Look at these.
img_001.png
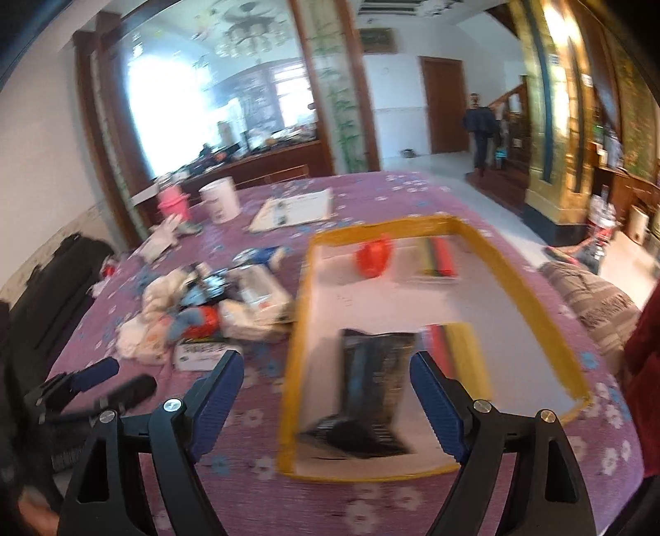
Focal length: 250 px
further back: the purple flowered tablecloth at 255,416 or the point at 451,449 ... the purple flowered tablecloth at 255,416
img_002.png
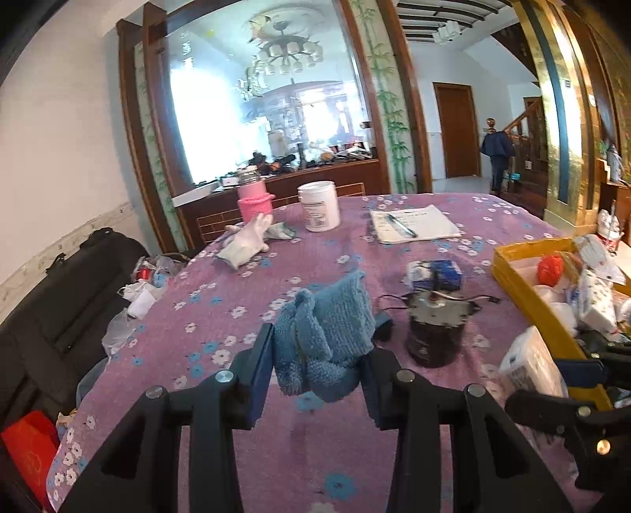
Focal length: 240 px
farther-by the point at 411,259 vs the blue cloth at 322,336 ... 11.2 inches
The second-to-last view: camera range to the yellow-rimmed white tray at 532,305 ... 7.3 inches
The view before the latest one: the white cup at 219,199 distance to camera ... 23.1 inches
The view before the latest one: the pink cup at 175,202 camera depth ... 23.5 inches
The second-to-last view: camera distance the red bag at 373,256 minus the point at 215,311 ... 1.7 inches
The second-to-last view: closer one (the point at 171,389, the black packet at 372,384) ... the black packet at 372,384
